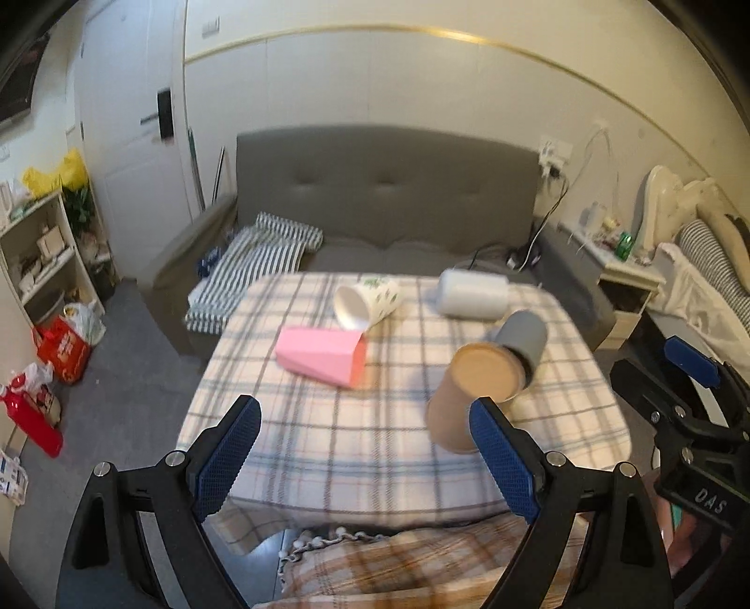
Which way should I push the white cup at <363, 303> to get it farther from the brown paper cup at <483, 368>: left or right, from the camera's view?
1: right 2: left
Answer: 2
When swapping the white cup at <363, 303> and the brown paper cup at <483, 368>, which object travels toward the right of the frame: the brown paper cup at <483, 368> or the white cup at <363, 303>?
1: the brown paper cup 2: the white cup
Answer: 2
